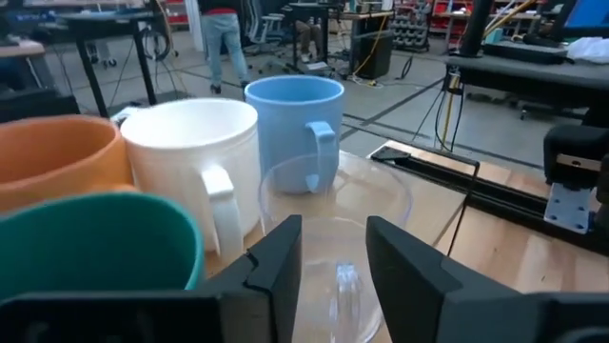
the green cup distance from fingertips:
8 centimeters
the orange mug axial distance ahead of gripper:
2 centimeters
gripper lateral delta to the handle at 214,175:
left by 6 centimeters
